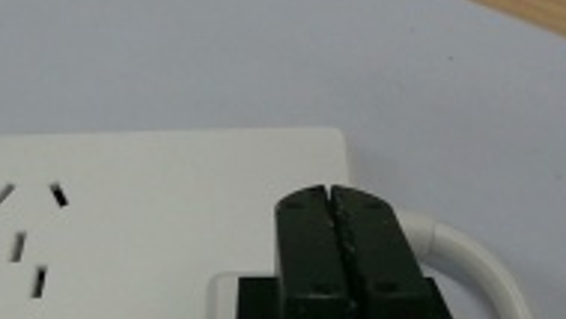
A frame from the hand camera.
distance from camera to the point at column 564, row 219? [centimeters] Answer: 17.6cm
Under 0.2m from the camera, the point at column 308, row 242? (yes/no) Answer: yes
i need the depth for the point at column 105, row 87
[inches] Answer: 8.2in
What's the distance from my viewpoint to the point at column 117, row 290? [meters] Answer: 0.135m
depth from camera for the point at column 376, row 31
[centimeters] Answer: 22.5cm
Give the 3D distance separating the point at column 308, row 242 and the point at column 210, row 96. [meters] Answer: 0.125m
